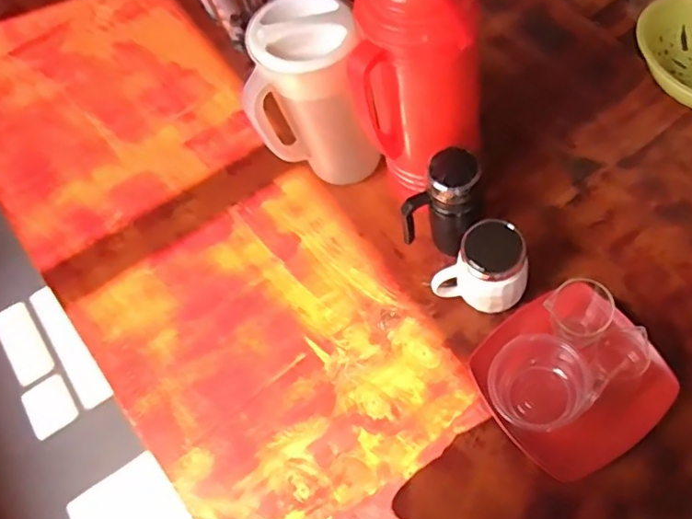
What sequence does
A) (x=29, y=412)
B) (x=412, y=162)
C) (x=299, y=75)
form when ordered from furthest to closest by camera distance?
(x=29, y=412)
(x=412, y=162)
(x=299, y=75)

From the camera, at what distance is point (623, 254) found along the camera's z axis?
28.90 inches

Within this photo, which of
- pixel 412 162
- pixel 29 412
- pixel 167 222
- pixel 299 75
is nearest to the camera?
pixel 299 75

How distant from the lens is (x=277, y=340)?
2.571 feet

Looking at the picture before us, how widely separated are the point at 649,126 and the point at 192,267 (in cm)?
69.3

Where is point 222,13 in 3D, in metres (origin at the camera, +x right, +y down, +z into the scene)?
(-0.179, -0.378, 0.987)

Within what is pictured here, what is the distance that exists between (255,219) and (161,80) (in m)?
0.33

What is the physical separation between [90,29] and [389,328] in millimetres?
772

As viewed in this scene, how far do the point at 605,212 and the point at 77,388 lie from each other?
117.7 cm

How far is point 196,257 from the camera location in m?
0.87

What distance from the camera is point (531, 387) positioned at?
687mm

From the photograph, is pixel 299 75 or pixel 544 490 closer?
pixel 544 490

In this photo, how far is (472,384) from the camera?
0.69 meters

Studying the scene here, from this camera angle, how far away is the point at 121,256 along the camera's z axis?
89.3cm

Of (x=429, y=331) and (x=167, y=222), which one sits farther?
(x=167, y=222)

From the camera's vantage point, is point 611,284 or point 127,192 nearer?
point 611,284

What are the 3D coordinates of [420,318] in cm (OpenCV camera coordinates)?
(10.0, 7.8, 75.2)

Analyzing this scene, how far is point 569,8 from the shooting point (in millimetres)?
977

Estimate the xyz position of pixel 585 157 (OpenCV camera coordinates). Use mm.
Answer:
(352, -150, 810)

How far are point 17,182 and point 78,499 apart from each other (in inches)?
26.79

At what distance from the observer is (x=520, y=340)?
650 millimetres

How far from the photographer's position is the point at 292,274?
32.31 inches

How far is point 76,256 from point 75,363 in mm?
614
